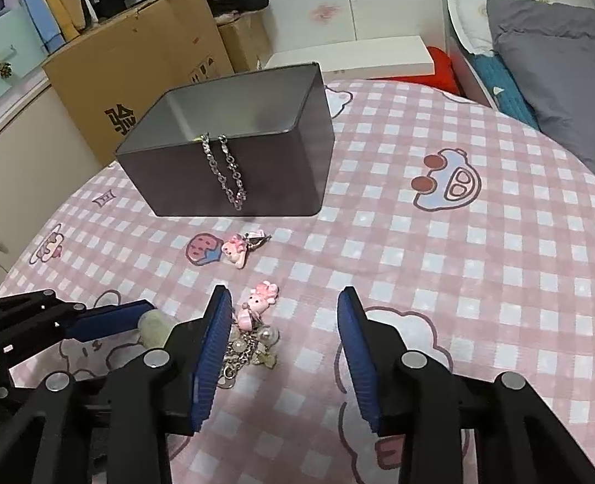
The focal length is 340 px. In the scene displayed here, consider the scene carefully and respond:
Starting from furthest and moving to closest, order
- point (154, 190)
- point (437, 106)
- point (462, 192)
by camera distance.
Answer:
1. point (437, 106)
2. point (154, 190)
3. point (462, 192)

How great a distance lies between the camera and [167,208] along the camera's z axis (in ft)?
0.83

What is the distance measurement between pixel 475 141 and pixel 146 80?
778mm

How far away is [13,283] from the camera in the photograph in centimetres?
25.8

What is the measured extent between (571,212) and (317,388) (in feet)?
0.64

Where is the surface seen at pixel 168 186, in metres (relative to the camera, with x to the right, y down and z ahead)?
(-0.092, -0.039, 0.231)

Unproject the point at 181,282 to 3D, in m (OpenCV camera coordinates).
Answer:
(-0.076, 0.028, 0.215)

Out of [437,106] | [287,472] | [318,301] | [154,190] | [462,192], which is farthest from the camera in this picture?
[437,106]

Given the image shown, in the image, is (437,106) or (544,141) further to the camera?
(437,106)

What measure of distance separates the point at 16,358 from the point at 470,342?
23.7 cm

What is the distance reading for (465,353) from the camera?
0.15m

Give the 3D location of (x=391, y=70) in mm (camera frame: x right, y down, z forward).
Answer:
(318, -558, 998)

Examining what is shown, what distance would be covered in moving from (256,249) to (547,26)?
1.14 m

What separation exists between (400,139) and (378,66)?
0.92 meters

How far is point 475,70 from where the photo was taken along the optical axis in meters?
0.86

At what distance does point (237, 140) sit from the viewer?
0.19m

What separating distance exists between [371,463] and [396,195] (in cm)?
16.2

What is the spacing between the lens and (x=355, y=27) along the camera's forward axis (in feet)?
3.81

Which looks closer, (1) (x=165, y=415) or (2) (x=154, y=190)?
(1) (x=165, y=415)

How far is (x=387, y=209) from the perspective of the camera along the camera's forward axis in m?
0.21

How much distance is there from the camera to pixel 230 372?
0.556ft

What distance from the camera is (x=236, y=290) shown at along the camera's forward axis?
20.2 centimetres

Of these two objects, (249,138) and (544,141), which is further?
(544,141)
